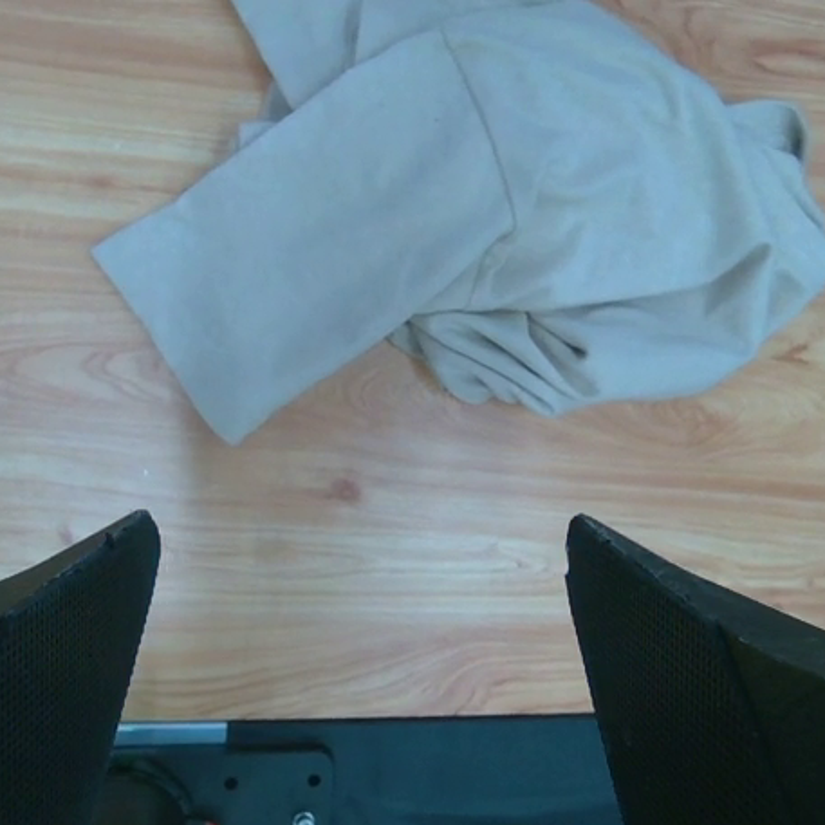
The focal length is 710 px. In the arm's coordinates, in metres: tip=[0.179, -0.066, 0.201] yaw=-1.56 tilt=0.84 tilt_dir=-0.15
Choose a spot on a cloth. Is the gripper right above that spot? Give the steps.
Cloth: pixel (491, 185)
Going straight down, the gripper lands at: (292, 465)
Gap right in the picture ≈ 0.083 m
Gap up in the picture ≈ 0.124 m
Picture right, in the arm's axes = (cos(yaw), sin(yaw)) = (cos(-1.56), sin(-1.56)) = (0.011, -1.000)
Picture up, in the arm's axes = (-sin(yaw), cos(yaw)) = (1.000, 0.011)
Move = gap right * picture right + gap up * picture up = 0.083 * (0.011, -1.000) + 0.124 * (1.000, 0.011) = (0.125, -0.082) m
Goal = tip + move = (0.179, -0.066) + (0.125, -0.082) = (0.304, -0.148) m
Length of the move = sqrt(0.125^2 + (-0.082)^2) = 0.149 m
Lined up (within 0.02 m)? 0.149 >= 0.02, so no
